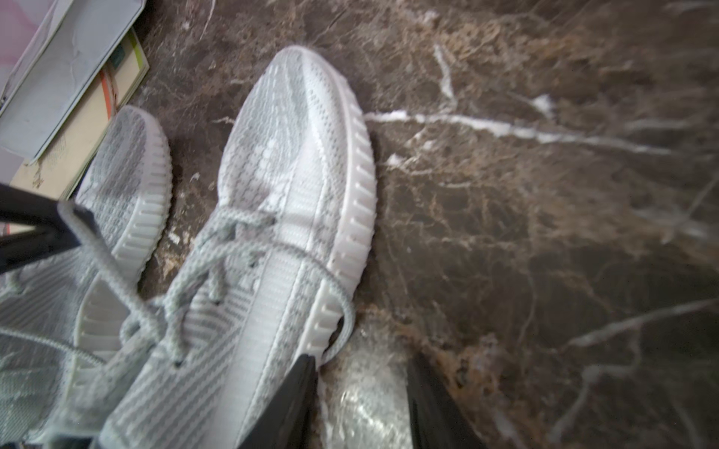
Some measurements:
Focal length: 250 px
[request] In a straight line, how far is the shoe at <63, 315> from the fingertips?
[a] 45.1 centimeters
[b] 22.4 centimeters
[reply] [b] 22.4 centimeters
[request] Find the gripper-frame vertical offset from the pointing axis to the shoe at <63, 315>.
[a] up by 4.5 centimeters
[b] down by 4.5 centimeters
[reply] [b] down by 4.5 centimeters
